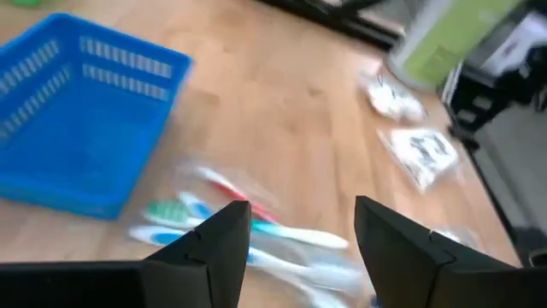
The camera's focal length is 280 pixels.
For the quickest grab of the blue tray located at (91, 80), should the gripper parked at the left or right edge of the picture be used?
[A] left
[B] right
Answer: A
Which half of a non-mirrored copy of this photo contains the blue tray located at (91, 80), left or right?
[A] left
[B] right
Answer: A
